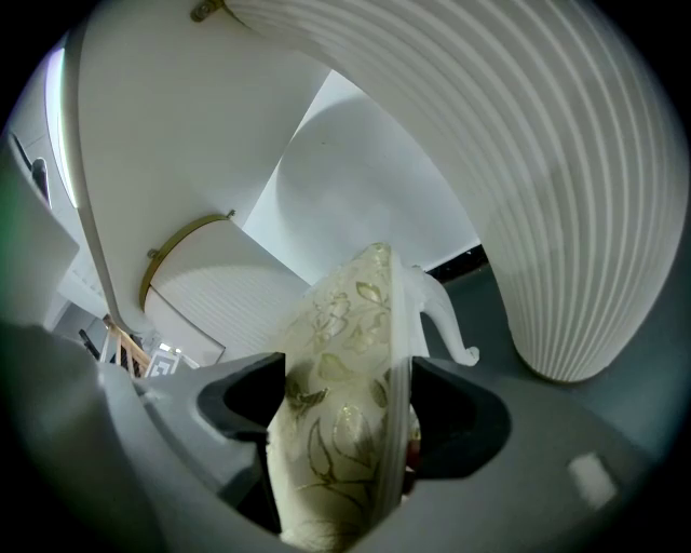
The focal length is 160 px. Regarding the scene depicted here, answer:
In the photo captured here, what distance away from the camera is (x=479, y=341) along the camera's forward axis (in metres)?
0.39

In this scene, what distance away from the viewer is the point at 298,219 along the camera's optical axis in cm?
58.9

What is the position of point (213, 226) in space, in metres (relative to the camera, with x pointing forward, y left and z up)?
(0.344, 0.346, 0.127)

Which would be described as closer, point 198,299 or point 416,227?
point 198,299

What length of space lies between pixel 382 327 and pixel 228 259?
0.40 m

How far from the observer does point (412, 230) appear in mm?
500

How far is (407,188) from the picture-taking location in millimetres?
416

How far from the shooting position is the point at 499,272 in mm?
331

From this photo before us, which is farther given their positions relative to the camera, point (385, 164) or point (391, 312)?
point (385, 164)

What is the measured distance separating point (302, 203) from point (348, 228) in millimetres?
187

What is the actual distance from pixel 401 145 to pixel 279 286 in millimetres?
486

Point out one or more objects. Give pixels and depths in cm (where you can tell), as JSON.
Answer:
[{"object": "cushion", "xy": [334, 400], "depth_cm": 6.9}, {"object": "curled white stool leg", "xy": [449, 313]}]

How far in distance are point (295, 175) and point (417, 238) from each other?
460mm

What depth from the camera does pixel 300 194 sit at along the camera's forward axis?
1.728 ft

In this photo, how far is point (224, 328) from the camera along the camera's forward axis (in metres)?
0.29

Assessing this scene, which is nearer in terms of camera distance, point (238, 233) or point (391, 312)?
point (391, 312)

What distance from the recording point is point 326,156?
0.42m

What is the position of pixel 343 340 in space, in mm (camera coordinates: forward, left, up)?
(91, 2, -38)
